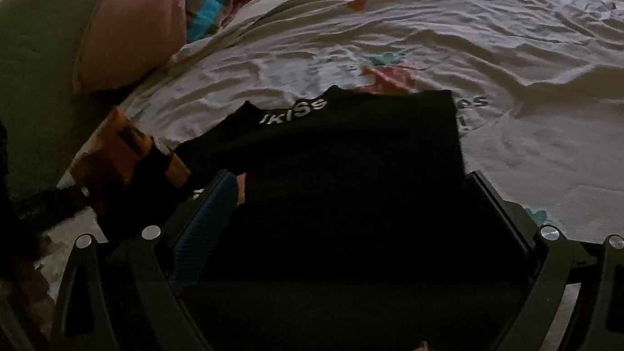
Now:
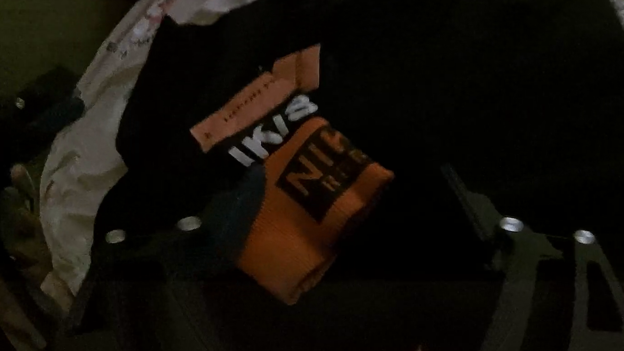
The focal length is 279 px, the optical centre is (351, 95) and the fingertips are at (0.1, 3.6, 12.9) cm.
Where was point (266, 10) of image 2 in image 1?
[211, 141]
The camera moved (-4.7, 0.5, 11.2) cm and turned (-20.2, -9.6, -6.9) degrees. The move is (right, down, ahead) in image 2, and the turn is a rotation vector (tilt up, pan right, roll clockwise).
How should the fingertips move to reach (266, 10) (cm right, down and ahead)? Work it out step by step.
In image 1: (211, 141)
Lens distortion: too large to triangulate
Depth by eye ≈ 26.5 cm
Right of the camera ≈ -8.6 cm
Down from the camera ≈ -8.7 cm
Offset = (right, down, depth) - fingertips = (-8.6, -8.7, 26.5) - (0.1, 3.6, 12.9) = (-8.7, -12.3, 13.6) cm
Between the fingers? no
